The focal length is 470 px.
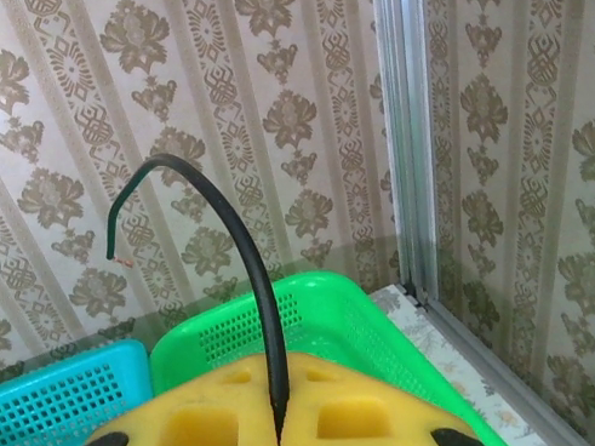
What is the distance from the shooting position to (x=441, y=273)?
27.76 inches

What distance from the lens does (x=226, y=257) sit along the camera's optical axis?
0.616 meters

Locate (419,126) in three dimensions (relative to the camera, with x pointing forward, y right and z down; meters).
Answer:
(0.594, 0.153, -0.121)

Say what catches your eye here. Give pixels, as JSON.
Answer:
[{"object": "black cable", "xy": [246, 235]}]

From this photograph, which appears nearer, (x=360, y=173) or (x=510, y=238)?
(x=510, y=238)

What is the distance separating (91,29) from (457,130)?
1.324ft

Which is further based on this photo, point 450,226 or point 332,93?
point 450,226

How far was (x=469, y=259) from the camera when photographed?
622 millimetres

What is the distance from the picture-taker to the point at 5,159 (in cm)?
46.3

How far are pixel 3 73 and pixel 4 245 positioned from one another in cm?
18.8

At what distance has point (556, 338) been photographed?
517 mm

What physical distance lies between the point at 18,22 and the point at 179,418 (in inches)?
18.50

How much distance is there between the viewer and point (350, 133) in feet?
1.973

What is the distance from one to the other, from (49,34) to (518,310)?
58.0cm

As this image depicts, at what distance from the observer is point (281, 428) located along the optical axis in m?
0.069

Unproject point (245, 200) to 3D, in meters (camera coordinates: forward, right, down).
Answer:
(0.589, -0.065, -0.028)

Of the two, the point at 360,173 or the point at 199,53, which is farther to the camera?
the point at 360,173

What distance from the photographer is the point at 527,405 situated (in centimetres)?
54.9
